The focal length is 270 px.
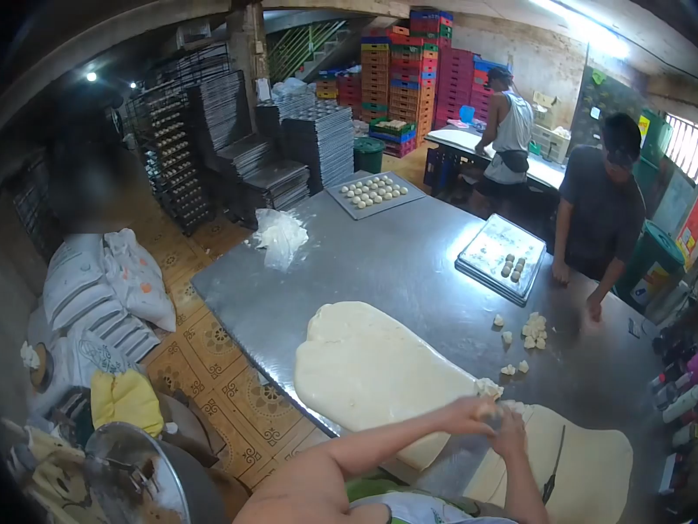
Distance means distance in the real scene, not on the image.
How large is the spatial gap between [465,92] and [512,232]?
3.447m

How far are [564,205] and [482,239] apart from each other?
0.464 m

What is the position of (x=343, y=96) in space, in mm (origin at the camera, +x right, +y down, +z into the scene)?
(-145, -2896, 4055)

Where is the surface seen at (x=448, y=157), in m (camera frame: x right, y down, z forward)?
(1.060, -1.145, 2.612)

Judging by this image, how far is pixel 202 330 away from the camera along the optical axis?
1.806 metres

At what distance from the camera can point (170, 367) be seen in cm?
151.6

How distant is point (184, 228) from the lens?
8.895 ft

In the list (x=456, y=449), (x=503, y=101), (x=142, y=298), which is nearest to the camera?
(x=456, y=449)

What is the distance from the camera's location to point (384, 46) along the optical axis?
9.926ft

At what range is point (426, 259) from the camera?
3.493ft

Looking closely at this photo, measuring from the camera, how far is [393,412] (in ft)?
2.067

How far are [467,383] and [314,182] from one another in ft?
6.596

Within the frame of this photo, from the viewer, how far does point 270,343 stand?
0.848 m

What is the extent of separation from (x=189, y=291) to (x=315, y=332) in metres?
1.740

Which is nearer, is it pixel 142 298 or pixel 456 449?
pixel 456 449

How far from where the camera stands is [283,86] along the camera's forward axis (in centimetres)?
420.8

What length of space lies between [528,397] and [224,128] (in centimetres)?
271.5

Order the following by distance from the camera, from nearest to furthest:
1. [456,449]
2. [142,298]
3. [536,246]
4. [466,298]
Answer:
[456,449], [466,298], [536,246], [142,298]

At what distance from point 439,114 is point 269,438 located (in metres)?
4.544

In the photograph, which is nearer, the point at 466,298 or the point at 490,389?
the point at 490,389

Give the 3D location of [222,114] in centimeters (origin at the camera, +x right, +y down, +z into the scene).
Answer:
(-112.8, -129.1, 190.6)

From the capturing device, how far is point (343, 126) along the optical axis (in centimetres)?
211.1
